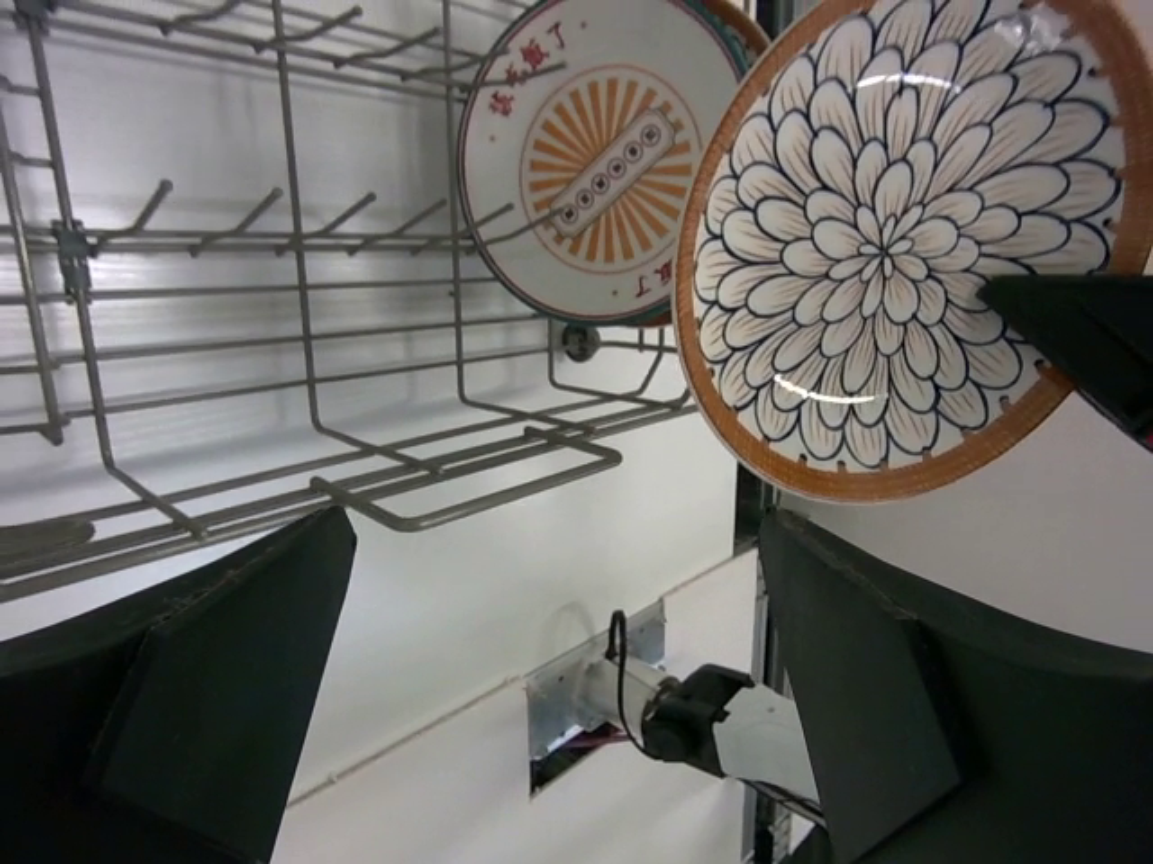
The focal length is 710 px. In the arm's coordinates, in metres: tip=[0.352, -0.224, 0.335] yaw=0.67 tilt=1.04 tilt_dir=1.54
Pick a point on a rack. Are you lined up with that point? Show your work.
Rack: at (294, 44)
Where the gripper would land if lowered vertically: (114, 407)
Offset right in the picture ≈ 0.103 m
Offset up in the picture ≈ 0.198 m
Picture right, in the arm's axes = (cos(yaw), sin(yaw)) = (cos(0.67), sin(0.67)) = (0.784, 0.621)
Picture up, in the arm's axes = (-sin(yaw), cos(yaw)) = (-0.621, 0.784)
Move = offset right × picture right + offset up × picture up = 0.103 × (0.784, 0.621) + 0.198 × (-0.621, 0.784) = (-0.042, 0.219) m
Target = tip + move = (0.352, -0.224) + (-0.042, 0.219) = (0.310, -0.005) m
Distance to move = √((-0.042)² + 0.219²) = 0.223 m
Lined up (within 0.02 m)? 0.223 ≥ 0.02, so no
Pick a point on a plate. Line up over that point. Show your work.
Plate: at (910, 152)
Where the gripper would land if lowered vertically: (114, 407)
Offset right in the picture ≈ 0.201 m
Offset up in the picture ≈ 0.107 m
Picture right, in the arm's axes = (cos(yaw), sin(yaw)) = (cos(0.67), sin(0.67)) = (0.784, 0.621)
Picture up, in the arm's axes = (-sin(yaw), cos(yaw)) = (-0.621, 0.784)
Move = offset right × picture right + offset up × picture up = 0.201 × (0.784, 0.621) + 0.107 × (-0.621, 0.784) = (0.091, 0.209) m
Target = tip + move = (0.352, -0.224) + (0.091, 0.209) = (0.443, -0.015) m
Distance to move = √(0.091² + 0.209²) = 0.228 m
Lined up to begin with (within 0.02 m)? 0.228 ≥ 0.02, so no
